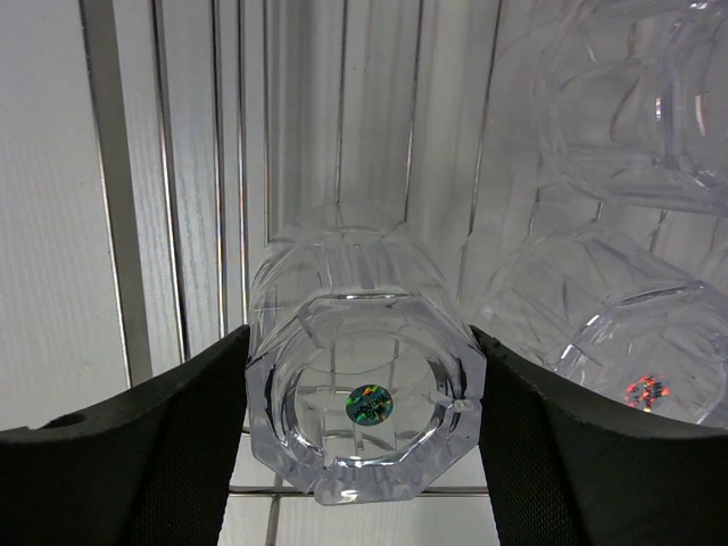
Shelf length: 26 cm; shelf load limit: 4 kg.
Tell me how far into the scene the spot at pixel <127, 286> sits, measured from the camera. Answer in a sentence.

It's roughly 0.222 metres from the lens.

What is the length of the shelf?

26 cm

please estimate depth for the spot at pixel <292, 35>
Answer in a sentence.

I'd say 0.195 metres.

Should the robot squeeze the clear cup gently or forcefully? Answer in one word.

Gently

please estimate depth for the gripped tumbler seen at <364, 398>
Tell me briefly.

About 0.121 metres.

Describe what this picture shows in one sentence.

Two dark gripper fingers are on either side of a clear, faceted cup over a metal wire rack, with more clear cups to the right.

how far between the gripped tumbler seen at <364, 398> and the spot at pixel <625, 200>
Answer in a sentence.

I'd say 0.184 metres.

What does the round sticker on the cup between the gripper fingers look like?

Shiny, holographic, with green specks

